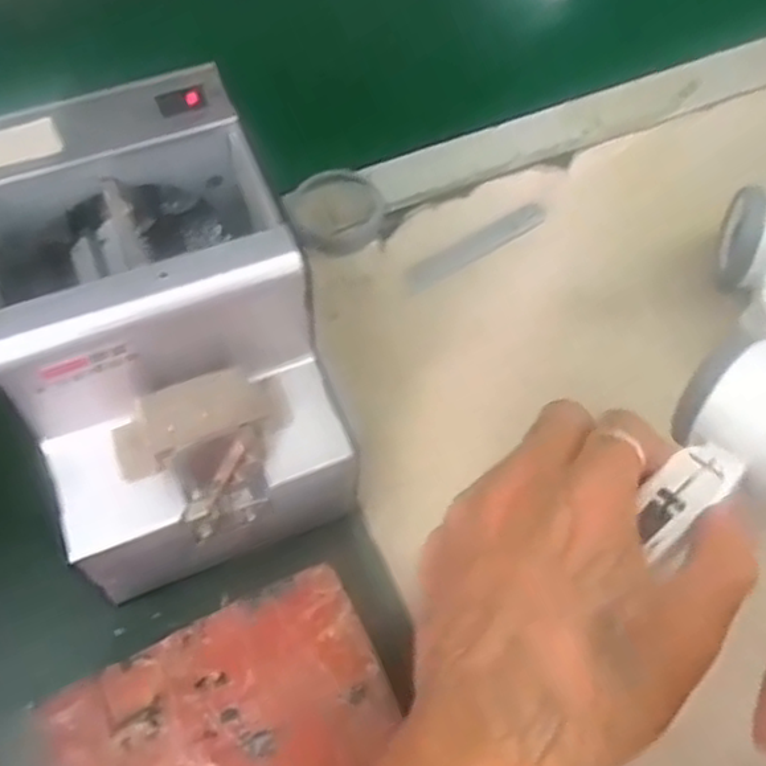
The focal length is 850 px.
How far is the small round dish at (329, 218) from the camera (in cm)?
51.4
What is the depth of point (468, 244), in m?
0.517
